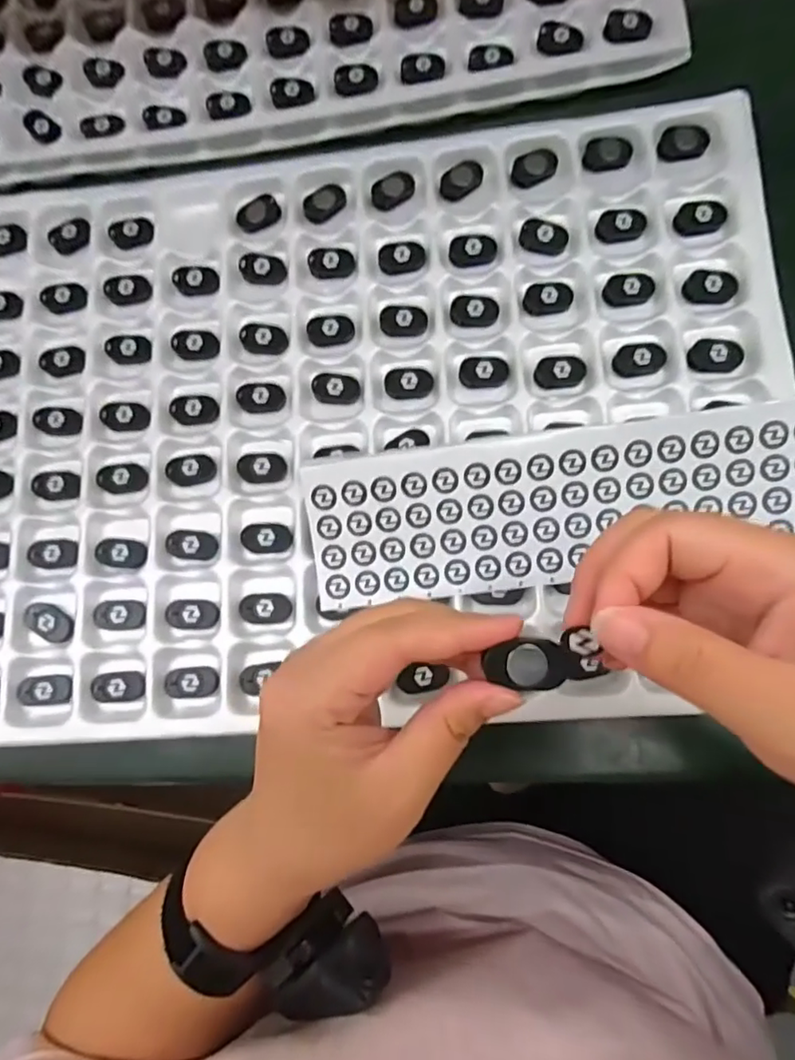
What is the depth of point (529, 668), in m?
0.190
